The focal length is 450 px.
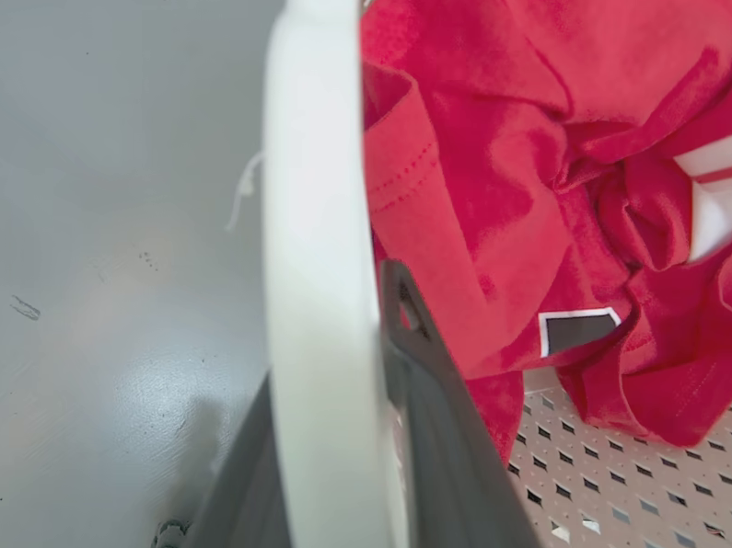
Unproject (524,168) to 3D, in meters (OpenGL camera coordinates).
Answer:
(0.039, 0.026, -0.111)

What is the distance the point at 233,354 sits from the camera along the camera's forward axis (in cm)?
39.6

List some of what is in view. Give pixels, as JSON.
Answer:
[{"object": "white loop handle", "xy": [315, 210]}]

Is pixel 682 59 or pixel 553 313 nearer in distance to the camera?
pixel 682 59

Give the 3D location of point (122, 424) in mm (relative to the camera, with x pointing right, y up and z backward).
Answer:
(-211, -131, -385)

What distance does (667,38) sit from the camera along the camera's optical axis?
4.48 inches

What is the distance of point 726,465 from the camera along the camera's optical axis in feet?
0.57

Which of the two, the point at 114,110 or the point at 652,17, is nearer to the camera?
the point at 652,17

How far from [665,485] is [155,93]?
0.38m

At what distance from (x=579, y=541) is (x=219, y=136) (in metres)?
0.34

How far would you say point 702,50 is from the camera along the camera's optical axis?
121 millimetres

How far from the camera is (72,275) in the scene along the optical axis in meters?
0.34

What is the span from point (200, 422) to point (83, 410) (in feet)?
0.32

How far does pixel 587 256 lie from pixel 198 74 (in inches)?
12.10

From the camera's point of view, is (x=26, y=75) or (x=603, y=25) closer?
(x=603, y=25)

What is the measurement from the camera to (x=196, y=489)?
424 mm

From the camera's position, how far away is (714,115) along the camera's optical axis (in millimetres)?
140

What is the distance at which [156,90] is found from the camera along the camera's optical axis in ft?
1.08
